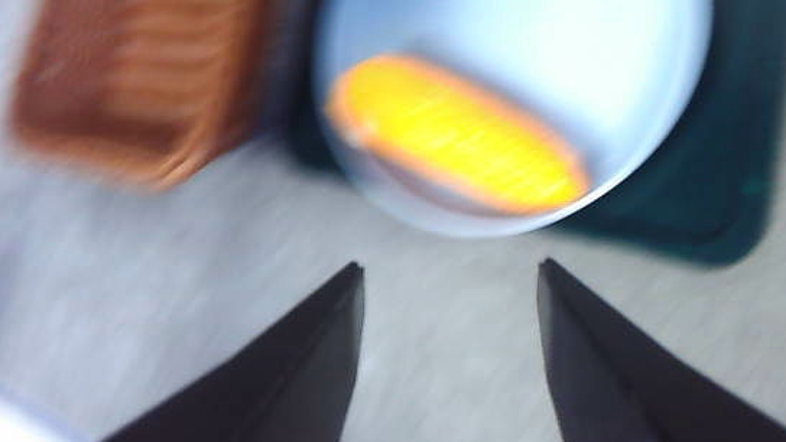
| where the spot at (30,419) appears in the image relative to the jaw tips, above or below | below |
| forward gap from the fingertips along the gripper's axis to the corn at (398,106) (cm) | 18.9 |
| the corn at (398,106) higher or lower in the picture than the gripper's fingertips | higher |
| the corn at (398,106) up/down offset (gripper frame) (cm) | down: 3.2 |
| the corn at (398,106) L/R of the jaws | left |
